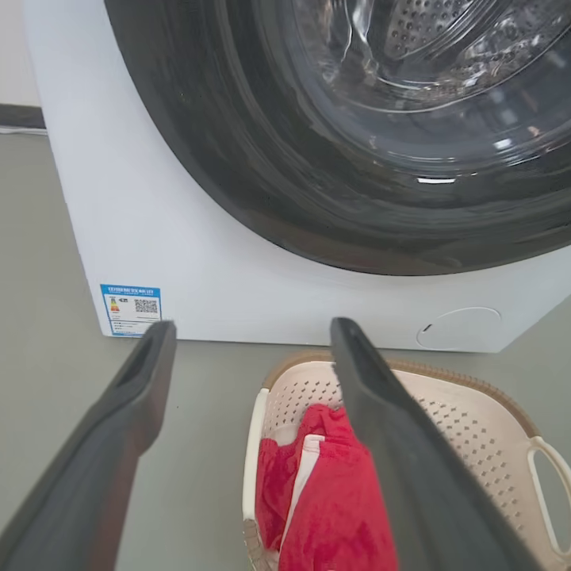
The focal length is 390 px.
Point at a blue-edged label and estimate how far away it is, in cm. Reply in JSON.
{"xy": [131, 302], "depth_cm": 51.3}
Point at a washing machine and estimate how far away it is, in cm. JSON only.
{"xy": [388, 163], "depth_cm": 34.1}
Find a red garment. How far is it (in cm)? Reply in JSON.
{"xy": [339, 540], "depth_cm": 37.7}
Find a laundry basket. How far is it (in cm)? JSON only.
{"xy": [480, 419], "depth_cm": 43.9}
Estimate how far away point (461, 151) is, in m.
0.35
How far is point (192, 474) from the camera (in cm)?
48.4
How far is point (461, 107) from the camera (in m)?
0.33
